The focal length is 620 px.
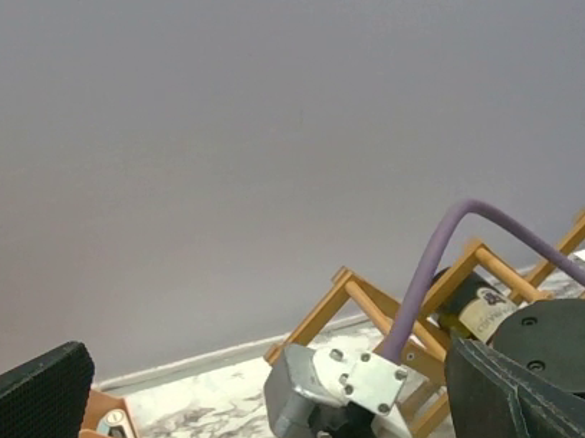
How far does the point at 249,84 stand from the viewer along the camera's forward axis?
2.383 feet

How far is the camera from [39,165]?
26.69 inches

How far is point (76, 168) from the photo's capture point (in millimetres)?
695

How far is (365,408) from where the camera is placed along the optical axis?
8.58 inches

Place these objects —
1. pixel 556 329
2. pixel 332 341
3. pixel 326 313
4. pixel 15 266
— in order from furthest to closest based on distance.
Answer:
pixel 332 341, pixel 15 266, pixel 326 313, pixel 556 329

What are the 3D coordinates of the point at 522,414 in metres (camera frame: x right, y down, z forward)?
(0.038, 0.033, 0.101)

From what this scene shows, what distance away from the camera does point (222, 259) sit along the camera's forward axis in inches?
32.10

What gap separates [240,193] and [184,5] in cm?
22.8

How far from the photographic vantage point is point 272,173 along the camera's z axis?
788 millimetres

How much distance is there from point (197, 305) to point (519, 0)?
57.3cm

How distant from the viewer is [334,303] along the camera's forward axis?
605mm

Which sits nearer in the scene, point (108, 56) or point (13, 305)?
point (108, 56)

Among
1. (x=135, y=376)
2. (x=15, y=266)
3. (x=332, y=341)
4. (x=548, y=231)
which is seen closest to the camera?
(x=15, y=266)

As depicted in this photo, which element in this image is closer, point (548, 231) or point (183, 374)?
point (183, 374)

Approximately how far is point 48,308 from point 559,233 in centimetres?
80.9

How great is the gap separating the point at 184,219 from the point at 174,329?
16.6 cm

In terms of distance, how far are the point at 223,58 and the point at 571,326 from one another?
547mm

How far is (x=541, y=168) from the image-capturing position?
96.1cm

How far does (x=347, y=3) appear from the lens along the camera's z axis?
73.0 cm

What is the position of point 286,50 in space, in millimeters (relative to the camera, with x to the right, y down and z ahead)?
(-6, -190, 728)

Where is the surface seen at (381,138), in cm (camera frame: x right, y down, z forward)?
(11.7, -10.4, 82.6)

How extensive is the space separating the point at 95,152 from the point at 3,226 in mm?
131

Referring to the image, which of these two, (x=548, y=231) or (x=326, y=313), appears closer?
(x=326, y=313)
